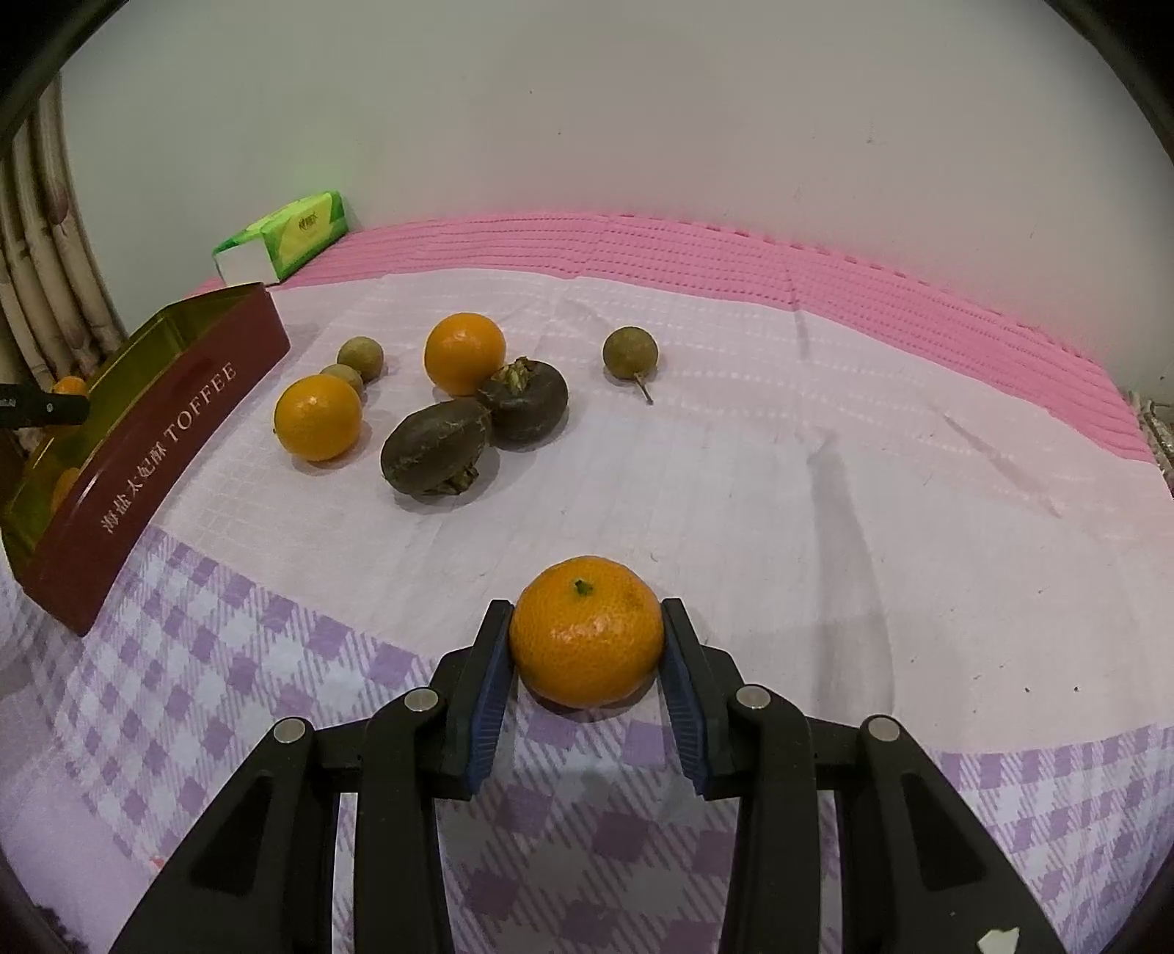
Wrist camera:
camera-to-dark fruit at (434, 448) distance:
13.6 centimetres
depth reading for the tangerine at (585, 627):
9.7 centimetres
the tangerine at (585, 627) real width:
3.8 centimetres
